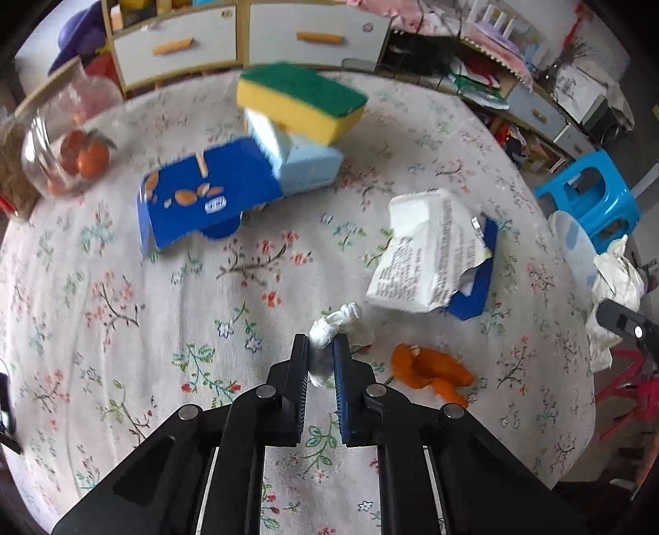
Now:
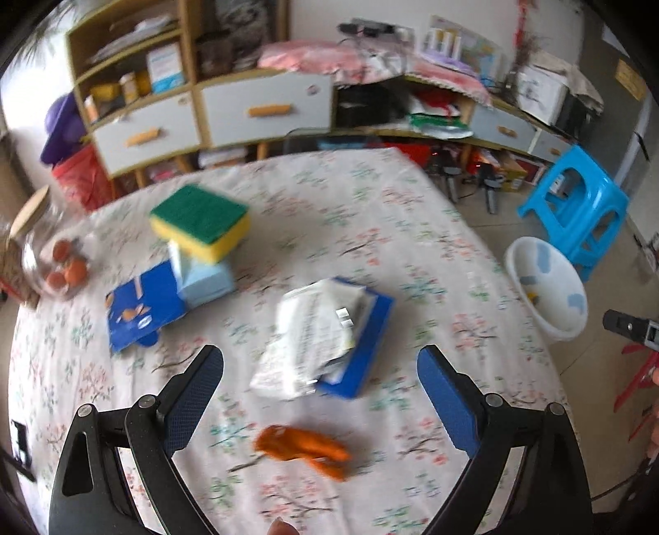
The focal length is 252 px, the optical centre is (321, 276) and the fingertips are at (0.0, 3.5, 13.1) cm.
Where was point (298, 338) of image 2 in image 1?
[438, 240]
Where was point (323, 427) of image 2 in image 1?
[442, 348]
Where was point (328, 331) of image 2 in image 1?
[464, 238]
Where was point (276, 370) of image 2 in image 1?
[408, 276]
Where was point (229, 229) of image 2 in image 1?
[356, 108]
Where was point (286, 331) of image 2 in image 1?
[416, 233]
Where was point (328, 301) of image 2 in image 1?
[461, 209]
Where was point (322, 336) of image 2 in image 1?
[459, 243]
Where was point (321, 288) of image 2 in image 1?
[446, 196]
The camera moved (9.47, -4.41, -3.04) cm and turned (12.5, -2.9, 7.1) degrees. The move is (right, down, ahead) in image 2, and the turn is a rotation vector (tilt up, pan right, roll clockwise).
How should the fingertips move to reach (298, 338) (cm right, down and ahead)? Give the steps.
Match in image 1: (438, 240)
Lens distortion: small
Without the rotation = (438, 240) rotated by (-12.5, 2.9, -7.1) degrees = (450, 280)
Shift in x = 450 - 298 = 152 px
Pixels from centre = 450 - 321 = 129 px
Depth = (focal length × move right - pixels from centre × move ahead) / shift = (252 × 9.47 - 129 × (-3.04)) / 152 = (2386.44 - (-392.16)) / 152 = 2778.6 / 152 = 18.3 cm
Right of the camera = (x - centre x) × depth / focal length = (298 - 321) × 18.3 / 252 = -1.7 cm
Down from the camera = (y - centre y) × depth / focal length = (338 - 276) × 18.3 / 252 = 4.5 cm
From the fingertips = (right, down, depth) - fingertips = (-1.7, 4.5, 18.3) - (0.0, 3.5, 13.1) = (-1.7, 1.0, 5.2) cm
Is that point where the fingertips would close? no
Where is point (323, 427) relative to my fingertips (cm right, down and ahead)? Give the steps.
Match in image 1: (442, 348)
Lens distortion: too large to triangulate
Estimated depth ≈ 16.6 cm
Right of the camera ≈ 0.1 cm
Down from the camera ≈ 11.3 cm
From the fingertips = (right, down, depth) - fingertips = (0.1, 11.3, 16.6) - (0.0, 3.5, 13.1) = (0.1, 7.8, 3.5) cm
Is that point where the fingertips would close? no
